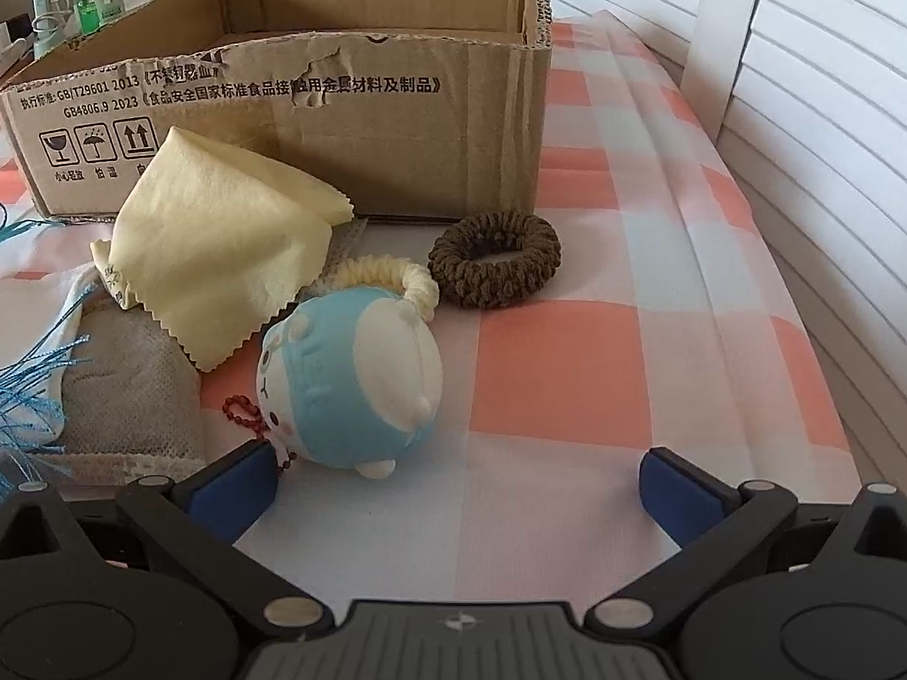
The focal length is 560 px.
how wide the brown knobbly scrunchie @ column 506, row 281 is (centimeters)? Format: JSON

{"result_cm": 4.7}

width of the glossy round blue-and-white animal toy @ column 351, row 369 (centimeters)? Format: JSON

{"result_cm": 4.2}

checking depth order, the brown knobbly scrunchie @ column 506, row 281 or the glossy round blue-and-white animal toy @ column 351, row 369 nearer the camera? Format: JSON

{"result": "glossy round blue-and-white animal toy"}

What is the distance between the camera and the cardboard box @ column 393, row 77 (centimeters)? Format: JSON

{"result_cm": 17.8}

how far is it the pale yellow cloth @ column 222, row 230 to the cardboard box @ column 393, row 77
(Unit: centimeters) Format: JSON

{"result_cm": 7.7}

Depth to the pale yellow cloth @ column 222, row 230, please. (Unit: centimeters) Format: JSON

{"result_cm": 16.6}

